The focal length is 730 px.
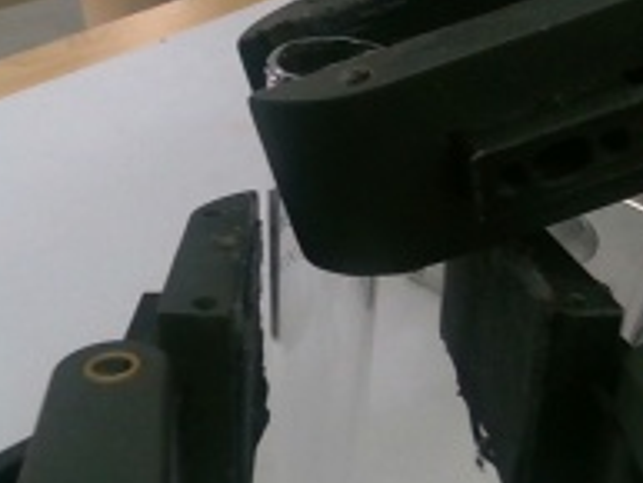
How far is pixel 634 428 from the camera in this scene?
68 mm

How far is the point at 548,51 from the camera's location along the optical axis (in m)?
0.066

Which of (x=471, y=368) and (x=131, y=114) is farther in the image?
(x=131, y=114)

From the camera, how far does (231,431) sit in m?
0.079

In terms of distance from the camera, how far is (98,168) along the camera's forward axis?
0.371 m

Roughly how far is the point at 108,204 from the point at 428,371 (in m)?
0.175

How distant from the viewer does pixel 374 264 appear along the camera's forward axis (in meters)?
0.081

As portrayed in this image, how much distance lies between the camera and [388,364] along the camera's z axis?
0.880 ft

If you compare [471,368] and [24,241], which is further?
[24,241]

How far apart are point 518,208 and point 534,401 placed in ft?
0.072

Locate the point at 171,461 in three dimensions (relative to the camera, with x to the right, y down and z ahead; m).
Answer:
(-0.013, 0.018, 0.060)

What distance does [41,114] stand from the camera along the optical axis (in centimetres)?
41.5

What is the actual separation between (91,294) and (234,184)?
97 mm

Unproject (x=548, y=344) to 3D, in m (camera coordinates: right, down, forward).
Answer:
(0.023, 0.011, 0.075)

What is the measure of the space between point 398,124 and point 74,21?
96.24 inches

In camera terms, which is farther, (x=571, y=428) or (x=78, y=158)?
(x=78, y=158)

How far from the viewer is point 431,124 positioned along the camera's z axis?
0.212 feet
